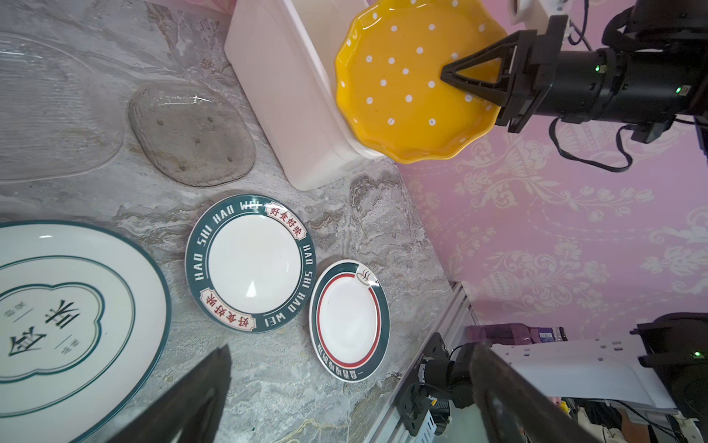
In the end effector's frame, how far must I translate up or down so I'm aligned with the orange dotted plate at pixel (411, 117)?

The gripper's vertical error to the orange dotted plate at pixel (411, 117), expressed in its own frame, is 5.3 centimetres up.

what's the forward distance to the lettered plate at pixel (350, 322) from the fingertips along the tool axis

Looks like 24.9 centimetres.

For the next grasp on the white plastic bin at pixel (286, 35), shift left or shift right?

For the white plastic bin at pixel (286, 35), it's left.

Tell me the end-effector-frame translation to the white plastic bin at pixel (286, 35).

The hand-frame displacement from the fingertips to the white plastic bin at pixel (286, 35) is 8.2 centimetres to the left, 13.8 centimetres up and 31.4 centimetres forward.

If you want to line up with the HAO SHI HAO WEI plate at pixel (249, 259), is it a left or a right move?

Left, I think.

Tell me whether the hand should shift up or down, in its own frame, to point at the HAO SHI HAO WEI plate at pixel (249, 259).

To aim directly at the HAO SHI HAO WEI plate at pixel (249, 259), the end effector must shift, in its own frame, down.

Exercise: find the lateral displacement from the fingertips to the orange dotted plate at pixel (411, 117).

It comes to 7.4 centimetres to the right.

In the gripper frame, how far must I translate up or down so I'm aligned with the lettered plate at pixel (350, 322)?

For the arm to point straight at the lettered plate at pixel (350, 322), its up/down shift in gripper coordinates is 26.1 centimetres down.

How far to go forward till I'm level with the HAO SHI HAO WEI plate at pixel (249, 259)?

Roughly 22.5 centimetres ahead of the tips.

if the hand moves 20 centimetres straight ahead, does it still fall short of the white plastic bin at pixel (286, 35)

Yes

